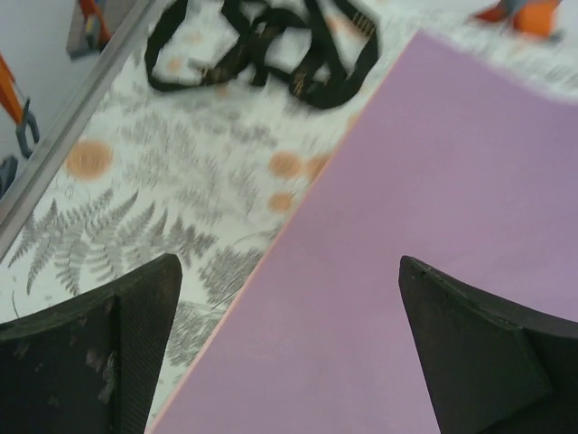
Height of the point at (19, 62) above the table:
1.0 in
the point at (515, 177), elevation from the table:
0.0 in
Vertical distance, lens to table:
11.2 in
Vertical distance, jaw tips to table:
5.6 in
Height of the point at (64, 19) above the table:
0.6 in
